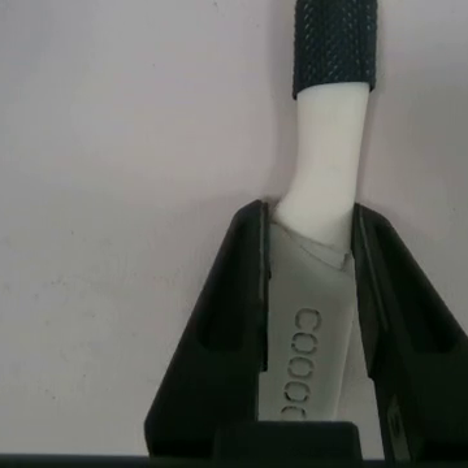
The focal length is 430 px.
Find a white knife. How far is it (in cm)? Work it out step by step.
Pixel: (328, 137)
Opposite edges: (277, 206), (351, 212)
Size in the image = sqrt((351 - 277)^2 + (212 - 206)^2) = 74 px
Physical size: about 2.2 cm
Distance = focal length * physical size / size in the image = 430 * 2.2 / 74 = 12.8 cm
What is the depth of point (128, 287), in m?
0.138
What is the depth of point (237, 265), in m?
0.103
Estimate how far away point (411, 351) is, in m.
0.079
